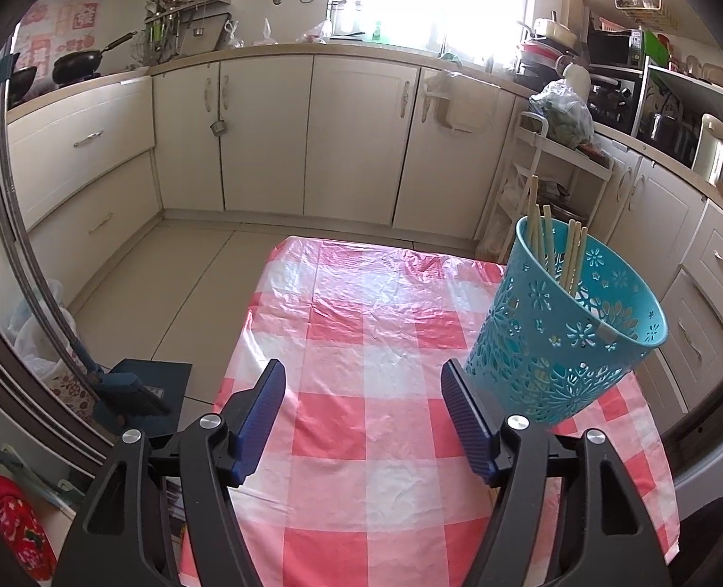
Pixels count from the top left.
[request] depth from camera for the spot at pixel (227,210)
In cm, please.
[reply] 116.0 cm
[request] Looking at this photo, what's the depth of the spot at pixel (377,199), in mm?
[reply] 1114 mm
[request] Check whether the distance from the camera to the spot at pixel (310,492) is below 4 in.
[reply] no
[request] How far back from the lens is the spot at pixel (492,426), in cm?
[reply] 7.4 cm
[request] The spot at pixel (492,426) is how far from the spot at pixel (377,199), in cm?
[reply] 112.0 cm
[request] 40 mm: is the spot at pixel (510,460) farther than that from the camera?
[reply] yes
